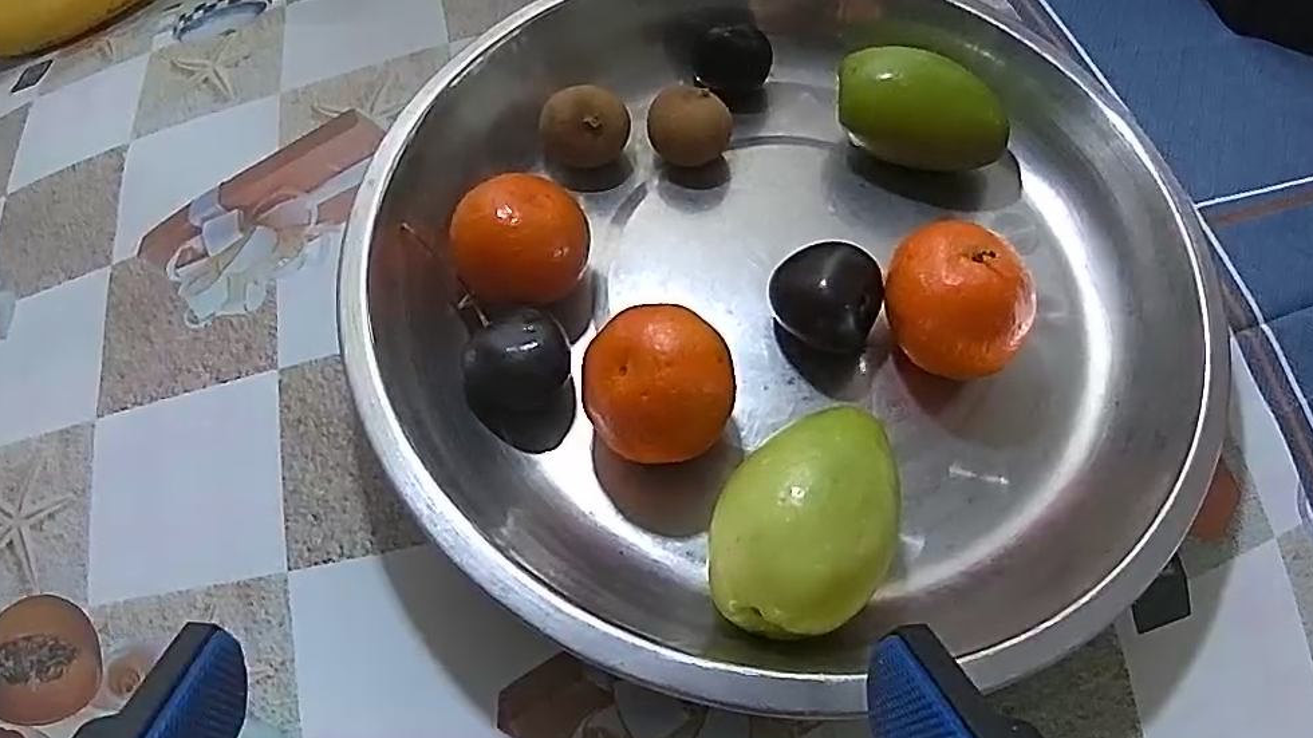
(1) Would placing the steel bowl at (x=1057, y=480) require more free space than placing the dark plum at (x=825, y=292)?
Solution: yes
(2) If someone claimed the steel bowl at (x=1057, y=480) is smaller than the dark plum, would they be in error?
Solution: yes
